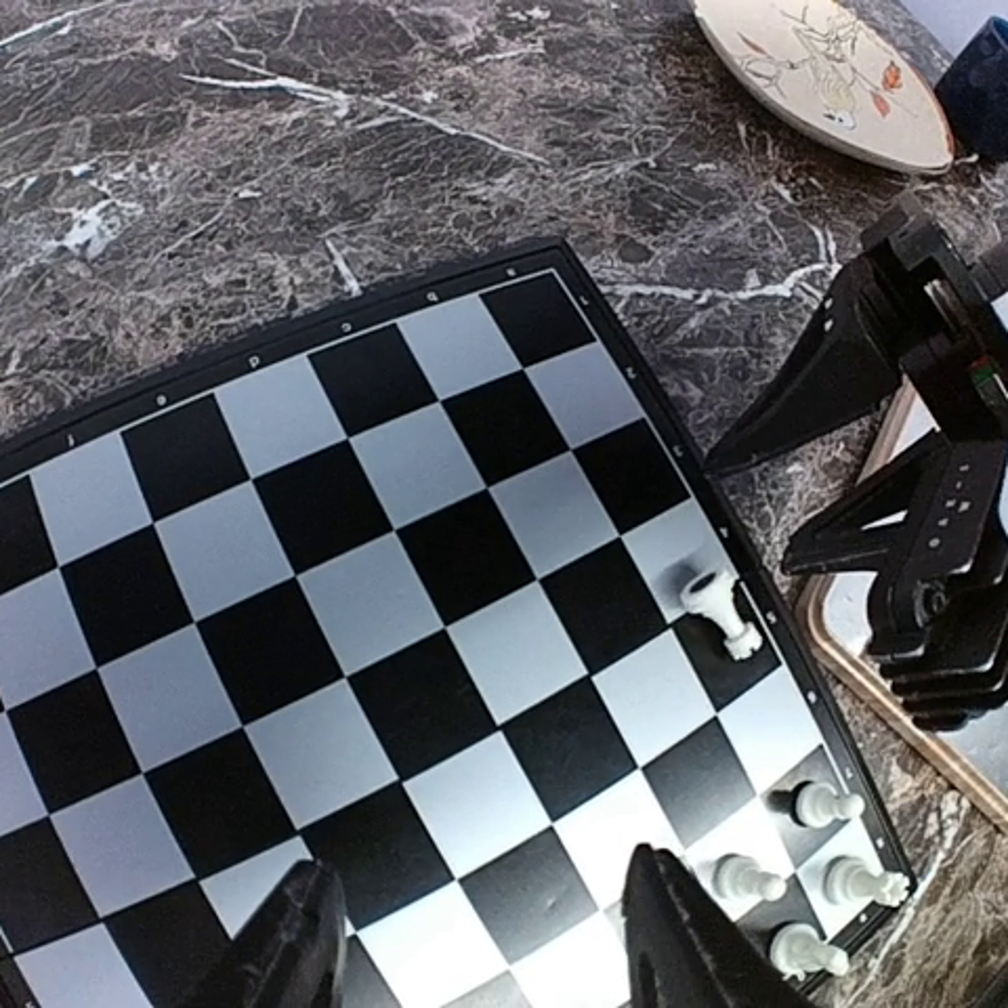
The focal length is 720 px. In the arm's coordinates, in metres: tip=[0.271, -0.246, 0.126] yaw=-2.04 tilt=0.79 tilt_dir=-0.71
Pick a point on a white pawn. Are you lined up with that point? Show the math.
White pawn: pixel (708, 597)
Spot straight below the gripper: (400, 826)
Gap right in the picture ≈ 0.093 m
Gap up in the picture ≈ 0.065 m
Picture right, in the arm's axes = (cos(yaw), sin(yaw)) = (cos(-2.04), sin(-2.04)) = (-0.452, -0.892)
Picture up, in the arm's axes = (-sin(yaw), cos(yaw)) = (0.892, -0.452)
Move = gap right · picture right + gap up · picture up = 0.093 · (-0.452, -0.892) + 0.065 · (0.892, -0.452) = (0.016, -0.112) m
Target = tip + move = (0.271, -0.246) + (0.016, -0.112) = (0.287, -0.358) m
Length of the move = √(0.016² + (-0.112)²) = 0.113 m
Lined up (within 0.02 m)? 0.113 ≥ 0.02, so no
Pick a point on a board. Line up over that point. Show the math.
Board: pixel (326, 597)
Spot straight below the gripper: (400, 826)
Gap right in the picture ≈ -0.021 m
Gap up in the picture ≈ 0.064 m
Picture right, in the arm's axes = (cos(yaw), sin(yaw)) = (cos(-2.04), sin(-2.04)) = (-0.452, -0.892)
Picture up, in the arm's axes = (-sin(yaw), cos(yaw)) = (0.892, -0.452)
Move = gap right · picture right + gap up · picture up = -0.021 · (-0.452, -0.892) + 0.064 · (0.892, -0.452) = (0.067, -0.010) m
Target = tip + move = (0.271, -0.246) + (0.067, -0.010) = (0.338, -0.256) m
Length of the move = √(0.067² + (-0.010)²) = 0.068 m
Lined up to begin with (within 0.02 m)? 0.068 ≥ 0.02, so no
